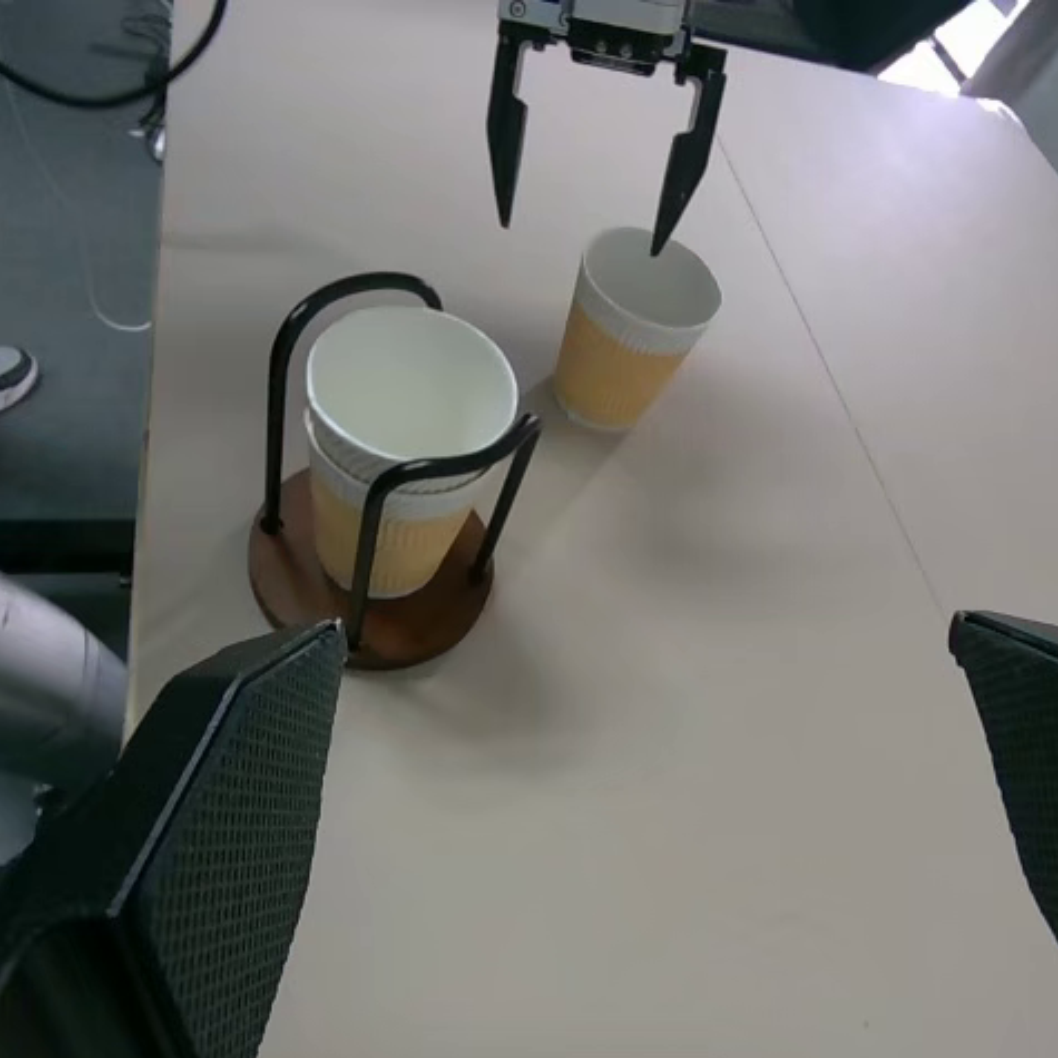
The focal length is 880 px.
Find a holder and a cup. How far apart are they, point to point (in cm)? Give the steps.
Holder: pixel (424, 622), depth ~ 35.8 cm
Cup: pixel (598, 368), depth ~ 42.7 cm
Difference in the image plane ~ 13.8 cm
Depth difference = 42.7 - 35.8 = 6.9 cm
Distance = sqrt(difference in the image plane**2 + depth difference**2) = sqrt(13.8**2 + 6.9**2) = 15.4 cm
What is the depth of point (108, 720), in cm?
55.6
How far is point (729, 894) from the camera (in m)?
0.340
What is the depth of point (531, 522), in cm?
40.9
